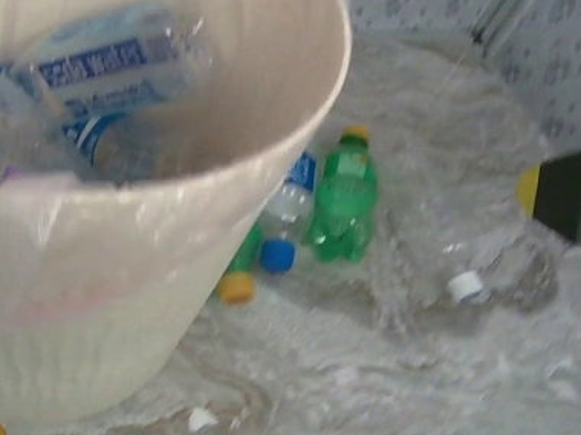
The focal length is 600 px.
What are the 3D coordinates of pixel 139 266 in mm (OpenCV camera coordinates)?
(-54, 18, 215)

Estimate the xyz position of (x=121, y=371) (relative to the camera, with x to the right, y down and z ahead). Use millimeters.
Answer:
(-103, 95, 367)

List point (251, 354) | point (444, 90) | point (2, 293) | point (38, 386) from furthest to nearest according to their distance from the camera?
point (444, 90) → point (251, 354) → point (38, 386) → point (2, 293)

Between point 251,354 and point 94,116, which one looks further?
point 251,354

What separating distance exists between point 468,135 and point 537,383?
13.01 inches

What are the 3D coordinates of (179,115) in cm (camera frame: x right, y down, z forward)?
(-7.8, -7.2, 42.7)

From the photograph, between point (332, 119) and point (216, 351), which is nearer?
point (216, 351)

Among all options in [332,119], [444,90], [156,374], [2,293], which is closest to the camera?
[2,293]

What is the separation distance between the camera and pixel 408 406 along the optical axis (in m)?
0.518

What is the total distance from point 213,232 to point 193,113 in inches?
8.77

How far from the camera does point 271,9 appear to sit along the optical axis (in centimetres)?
34.9

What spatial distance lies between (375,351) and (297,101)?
0.293m

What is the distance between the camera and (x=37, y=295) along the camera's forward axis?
0.215 meters

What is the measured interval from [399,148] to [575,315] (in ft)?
0.887

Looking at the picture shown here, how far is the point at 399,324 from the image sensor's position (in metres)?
0.566

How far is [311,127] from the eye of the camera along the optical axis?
9.26 inches

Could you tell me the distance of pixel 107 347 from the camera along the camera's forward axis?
1.016ft

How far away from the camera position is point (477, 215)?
2.253 feet

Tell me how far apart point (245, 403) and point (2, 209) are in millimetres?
339

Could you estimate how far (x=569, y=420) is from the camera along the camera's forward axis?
0.563m

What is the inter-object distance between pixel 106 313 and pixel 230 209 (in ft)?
0.289

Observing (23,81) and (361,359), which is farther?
(361,359)

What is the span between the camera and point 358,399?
1.664 feet
